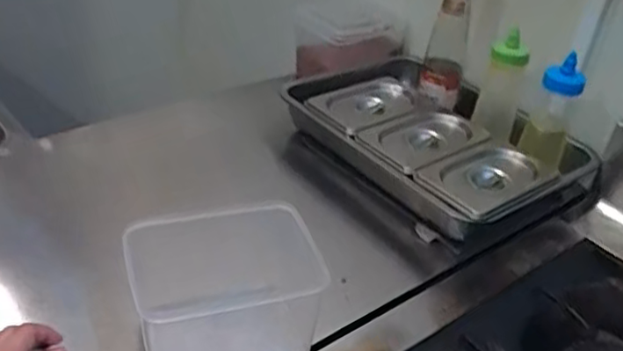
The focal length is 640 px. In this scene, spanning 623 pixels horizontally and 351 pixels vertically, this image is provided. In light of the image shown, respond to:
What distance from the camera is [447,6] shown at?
0.850 metres

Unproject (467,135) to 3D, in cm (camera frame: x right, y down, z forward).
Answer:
(20.5, -5.3, 84.2)

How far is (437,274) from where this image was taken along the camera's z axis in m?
0.731

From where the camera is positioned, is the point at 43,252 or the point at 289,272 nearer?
the point at 289,272

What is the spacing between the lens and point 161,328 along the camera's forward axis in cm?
57.9

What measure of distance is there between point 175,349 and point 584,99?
60.8 cm

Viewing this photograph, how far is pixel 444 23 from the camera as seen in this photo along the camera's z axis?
89.6 cm

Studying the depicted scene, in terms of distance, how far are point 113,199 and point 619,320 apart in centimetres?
66.5

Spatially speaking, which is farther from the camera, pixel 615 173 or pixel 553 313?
pixel 615 173

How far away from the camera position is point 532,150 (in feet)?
2.715

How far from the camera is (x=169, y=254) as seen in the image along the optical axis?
0.610 metres

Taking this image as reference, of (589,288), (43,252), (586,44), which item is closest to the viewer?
(589,288)

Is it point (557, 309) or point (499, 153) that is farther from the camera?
point (499, 153)

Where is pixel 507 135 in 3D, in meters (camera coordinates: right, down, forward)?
(0.276, -0.057, 0.896)

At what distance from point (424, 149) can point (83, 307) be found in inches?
17.82

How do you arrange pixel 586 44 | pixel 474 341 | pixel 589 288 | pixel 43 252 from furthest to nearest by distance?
pixel 43 252 > pixel 586 44 > pixel 589 288 > pixel 474 341

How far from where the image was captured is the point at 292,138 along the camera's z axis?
0.921 metres

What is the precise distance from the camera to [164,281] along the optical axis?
0.622 meters

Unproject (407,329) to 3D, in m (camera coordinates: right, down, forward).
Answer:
(0.099, 0.158, 0.652)

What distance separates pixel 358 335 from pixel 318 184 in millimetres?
246

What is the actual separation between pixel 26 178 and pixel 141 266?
13.60 inches

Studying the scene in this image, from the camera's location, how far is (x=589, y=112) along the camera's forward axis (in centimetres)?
84.5

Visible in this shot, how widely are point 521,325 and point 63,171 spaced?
23.70 inches
